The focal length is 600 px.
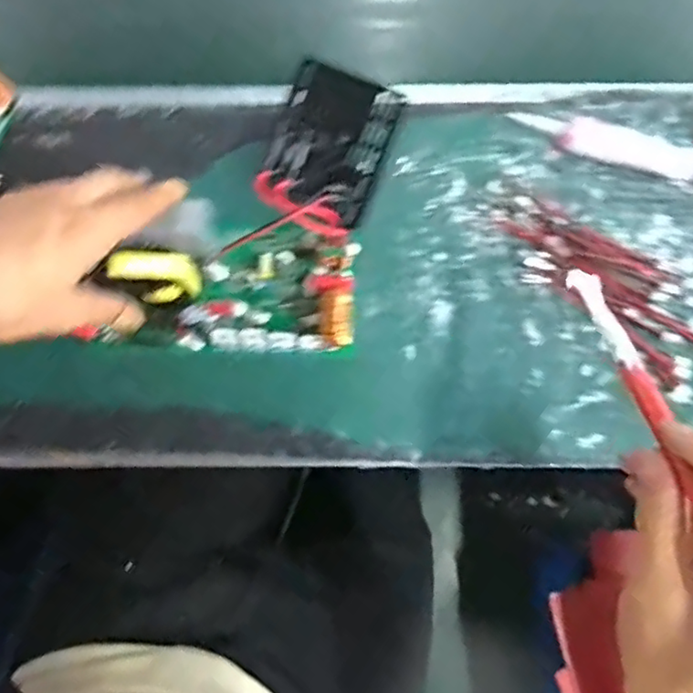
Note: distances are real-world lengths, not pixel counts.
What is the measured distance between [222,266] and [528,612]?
36.30 inches

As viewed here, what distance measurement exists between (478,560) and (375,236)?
0.899 meters

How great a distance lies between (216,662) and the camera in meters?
0.476

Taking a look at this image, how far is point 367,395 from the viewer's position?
16.44 inches

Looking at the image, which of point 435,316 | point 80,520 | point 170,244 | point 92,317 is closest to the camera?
point 92,317

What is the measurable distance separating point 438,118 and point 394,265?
0.122m

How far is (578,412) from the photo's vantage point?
415mm

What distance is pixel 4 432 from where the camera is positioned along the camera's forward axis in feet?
1.332

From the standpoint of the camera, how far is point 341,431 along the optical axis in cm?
41.4

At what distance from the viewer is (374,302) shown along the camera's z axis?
0.427m

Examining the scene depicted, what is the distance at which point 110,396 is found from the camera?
41.7 cm

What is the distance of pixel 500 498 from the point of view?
1150 mm

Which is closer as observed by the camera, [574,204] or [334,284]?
[334,284]

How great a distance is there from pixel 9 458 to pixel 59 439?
0.036 meters

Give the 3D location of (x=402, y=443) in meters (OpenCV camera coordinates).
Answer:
(0.037, 0.065, 0.412)

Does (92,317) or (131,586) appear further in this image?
(131,586)

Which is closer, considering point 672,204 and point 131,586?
point 672,204

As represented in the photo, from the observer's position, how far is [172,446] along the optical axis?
409 mm

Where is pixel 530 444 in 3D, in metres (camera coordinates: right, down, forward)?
(0.122, 0.064, 0.410)

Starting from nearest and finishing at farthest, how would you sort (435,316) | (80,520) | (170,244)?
(170,244) < (435,316) < (80,520)

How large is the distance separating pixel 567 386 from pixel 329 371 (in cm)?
16.3

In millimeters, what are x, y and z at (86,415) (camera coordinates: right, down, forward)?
(-182, 48, 415)
